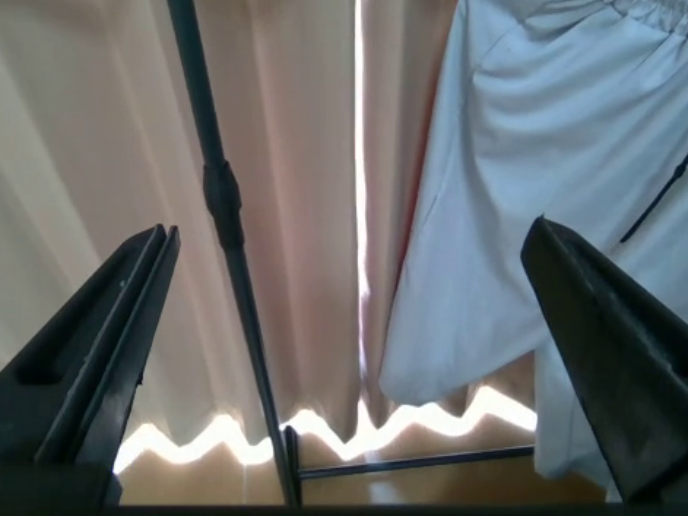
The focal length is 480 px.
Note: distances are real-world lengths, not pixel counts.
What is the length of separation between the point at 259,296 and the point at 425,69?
0.464 m

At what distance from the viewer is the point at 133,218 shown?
695 mm

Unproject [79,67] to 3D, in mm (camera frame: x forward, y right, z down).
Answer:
(540, -308, -222)

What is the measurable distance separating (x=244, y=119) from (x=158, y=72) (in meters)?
0.138

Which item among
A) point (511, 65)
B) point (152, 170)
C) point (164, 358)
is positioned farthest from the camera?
point (164, 358)

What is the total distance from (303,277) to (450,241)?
269 millimetres

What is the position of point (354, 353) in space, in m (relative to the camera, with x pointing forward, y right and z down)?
(0.940, 0.018, 0.184)

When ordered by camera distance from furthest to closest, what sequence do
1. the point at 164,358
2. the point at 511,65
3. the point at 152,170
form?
the point at 164,358, the point at 152,170, the point at 511,65

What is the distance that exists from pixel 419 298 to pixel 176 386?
54.6 centimetres

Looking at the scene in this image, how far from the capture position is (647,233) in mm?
508

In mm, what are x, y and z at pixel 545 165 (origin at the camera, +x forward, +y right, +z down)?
(547, 222, -102)

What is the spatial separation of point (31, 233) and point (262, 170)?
14.53 inches

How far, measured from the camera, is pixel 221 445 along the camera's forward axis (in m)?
1.147

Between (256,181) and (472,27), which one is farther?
(256,181)

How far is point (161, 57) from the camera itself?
50.5 cm

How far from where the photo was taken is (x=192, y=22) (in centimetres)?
35.3

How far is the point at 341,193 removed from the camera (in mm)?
683

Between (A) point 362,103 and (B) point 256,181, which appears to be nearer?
(A) point 362,103

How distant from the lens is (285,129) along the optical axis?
0.648 metres

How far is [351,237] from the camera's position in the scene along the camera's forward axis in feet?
2.416

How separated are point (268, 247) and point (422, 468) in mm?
635

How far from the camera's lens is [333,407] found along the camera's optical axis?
108.8 centimetres

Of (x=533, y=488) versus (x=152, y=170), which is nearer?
(x=152, y=170)
